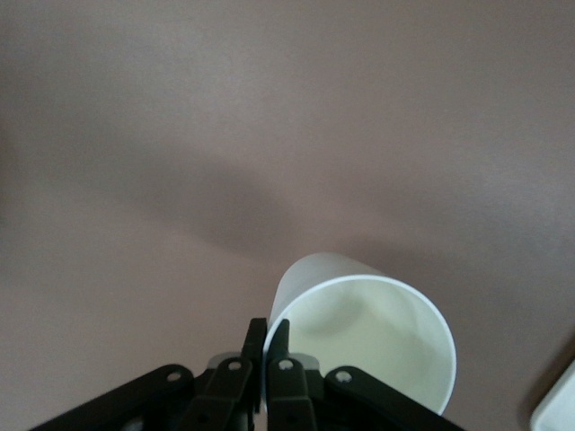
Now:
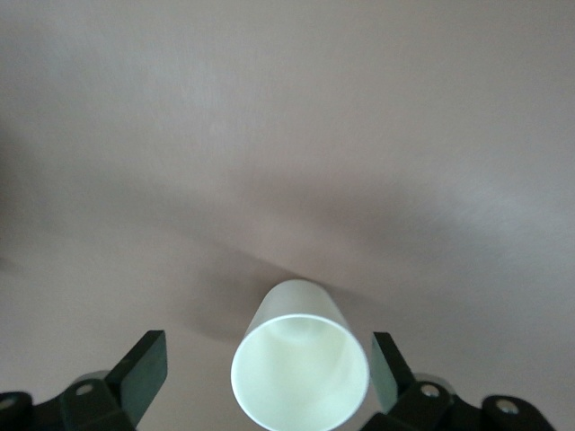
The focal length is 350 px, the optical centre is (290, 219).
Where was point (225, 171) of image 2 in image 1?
[151, 144]
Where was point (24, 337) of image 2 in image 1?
[6, 275]
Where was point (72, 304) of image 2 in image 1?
[39, 250]
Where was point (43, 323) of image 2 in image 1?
[19, 265]
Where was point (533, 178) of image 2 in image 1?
[413, 154]
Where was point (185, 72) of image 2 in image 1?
[116, 62]
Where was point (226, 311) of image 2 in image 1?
[156, 261]
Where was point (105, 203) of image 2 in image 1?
[61, 169]
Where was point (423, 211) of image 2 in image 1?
[315, 182]
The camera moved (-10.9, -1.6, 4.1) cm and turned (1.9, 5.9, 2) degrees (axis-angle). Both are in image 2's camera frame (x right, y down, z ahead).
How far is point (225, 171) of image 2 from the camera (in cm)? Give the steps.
Match in image 1: (151, 144)
Lens distortion: small
Without the rotation = (151, 144) rotated by (-1.9, -5.9, -2) degrees = (106, 158)
Disparity in x = 106 - 225 = -119 px
Pixels from centre = 106 - 290 = -184 px
Depth = (focal length * move right - pixels from centre * move ahead) / disparity = (350 * (-10.9) - (-184) * 4.1) / (-119) = (-3815 - (-754.4)) / (-119) = -3060.6 / (-119) = 25.7 cm
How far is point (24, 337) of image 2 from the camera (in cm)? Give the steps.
Match in image 1: (6, 275)
Lens distortion: small
Without the rotation = (6, 275) rotated by (-1.9, -5.9, -2) degrees = (-59, 305)
Disparity in x = -59 - 24 = -83 px
Pixels from centre = -59 - 290 = -349 px
Depth = (focal length * move right - pixels from centre * move ahead) / disparity = (350 * (-10.9) - (-349) * 4.1) / (-83) = (-3815 - (-1430.9)) / (-83) = -2384.1 / (-83) = 28.7 cm
